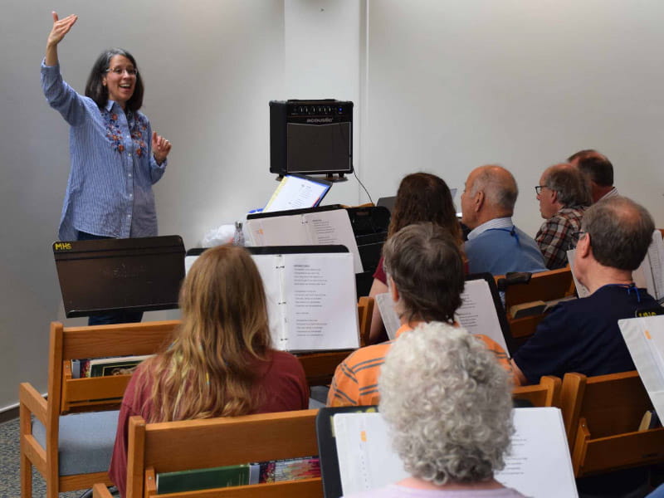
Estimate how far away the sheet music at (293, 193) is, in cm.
380.3
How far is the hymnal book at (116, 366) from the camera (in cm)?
224.2
